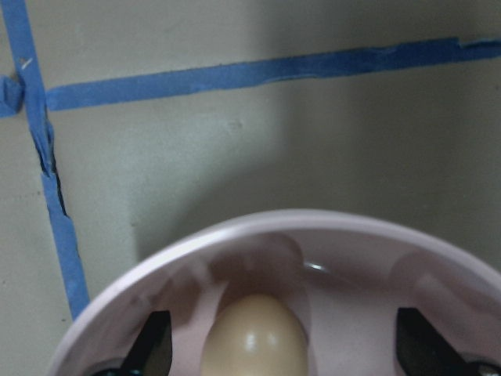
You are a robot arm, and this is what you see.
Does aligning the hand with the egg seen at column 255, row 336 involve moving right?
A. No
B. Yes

A.

